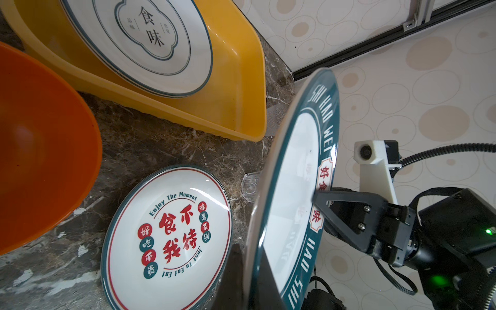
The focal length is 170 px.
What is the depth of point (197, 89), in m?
0.283
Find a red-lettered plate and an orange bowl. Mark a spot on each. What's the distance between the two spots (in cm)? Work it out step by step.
Red-lettered plate: at (168, 239), depth ≈ 25.2 cm
Orange bowl: at (50, 150), depth ≈ 13.6 cm
Difference in the image plane ≈ 12.5 cm
Depth difference = 25.2 − 13.6 = 11.6 cm
Distance = √(difference in the image plane² + depth difference²) = √(12.5² + 11.6²) = 17.1 cm
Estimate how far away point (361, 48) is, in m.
0.663
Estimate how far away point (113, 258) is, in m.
0.191
